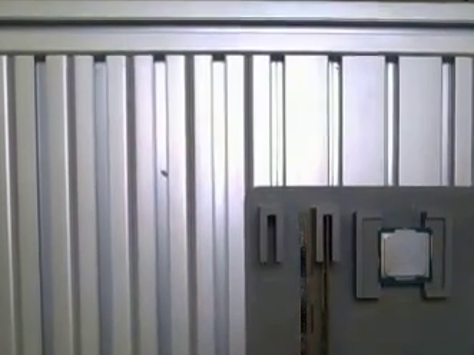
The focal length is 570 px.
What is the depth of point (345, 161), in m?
0.387
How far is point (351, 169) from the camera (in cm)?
38.7
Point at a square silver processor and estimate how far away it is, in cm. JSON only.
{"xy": [404, 246], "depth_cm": 37.2}
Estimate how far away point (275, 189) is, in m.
0.379
